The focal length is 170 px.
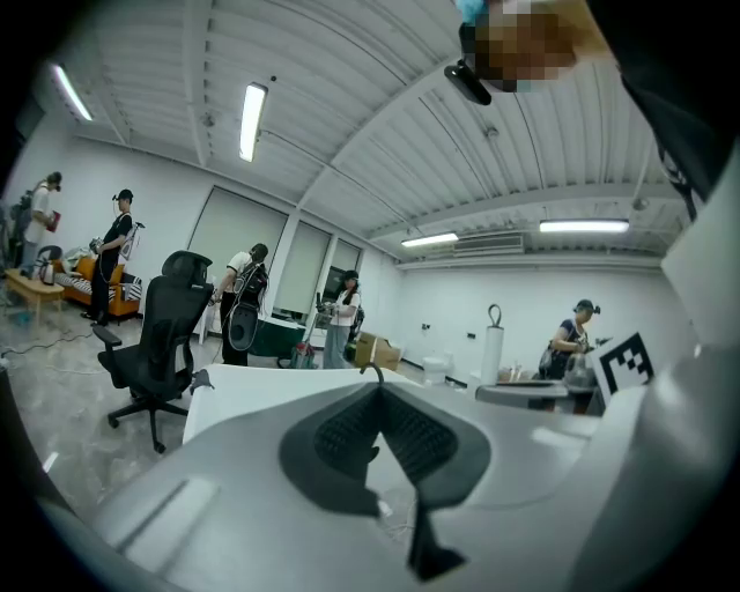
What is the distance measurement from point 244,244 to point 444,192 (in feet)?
11.119

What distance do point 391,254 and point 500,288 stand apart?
8.802 feet

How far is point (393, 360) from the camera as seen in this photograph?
3187 millimetres

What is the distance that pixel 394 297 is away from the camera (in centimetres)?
484.1

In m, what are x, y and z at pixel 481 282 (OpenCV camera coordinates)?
(2.258, -0.276, 3.278)

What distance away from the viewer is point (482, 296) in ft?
10.521

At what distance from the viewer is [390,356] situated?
314.4 centimetres

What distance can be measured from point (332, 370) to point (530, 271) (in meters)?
3.642

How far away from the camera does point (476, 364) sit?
2968mm

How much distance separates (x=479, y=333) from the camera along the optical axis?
3.097m

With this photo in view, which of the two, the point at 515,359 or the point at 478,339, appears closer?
the point at 515,359

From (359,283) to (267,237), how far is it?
6.946 feet

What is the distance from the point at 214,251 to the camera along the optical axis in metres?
2.342

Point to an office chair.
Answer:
(156, 346)

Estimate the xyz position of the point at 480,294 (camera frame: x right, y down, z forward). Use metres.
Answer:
(2.207, -0.035, 3.250)

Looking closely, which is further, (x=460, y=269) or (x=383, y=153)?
(x=460, y=269)

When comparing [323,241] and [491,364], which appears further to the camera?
[323,241]

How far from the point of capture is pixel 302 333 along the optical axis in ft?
9.075
